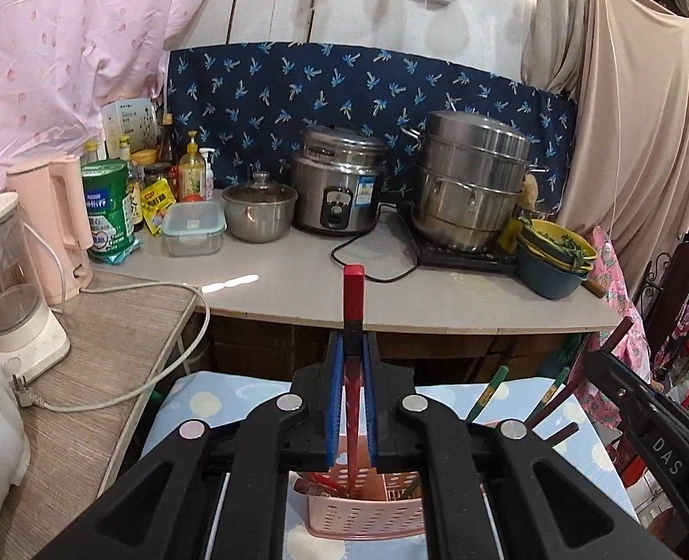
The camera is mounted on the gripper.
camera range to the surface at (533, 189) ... 78.3 centimeters
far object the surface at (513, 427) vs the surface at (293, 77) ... The surface at (293, 77)
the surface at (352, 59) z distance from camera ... 78.7 centimeters
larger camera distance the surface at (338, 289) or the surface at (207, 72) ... The surface at (207, 72)
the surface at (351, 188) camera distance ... 73.6 centimeters
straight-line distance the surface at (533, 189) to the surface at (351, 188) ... 53.7 centimeters
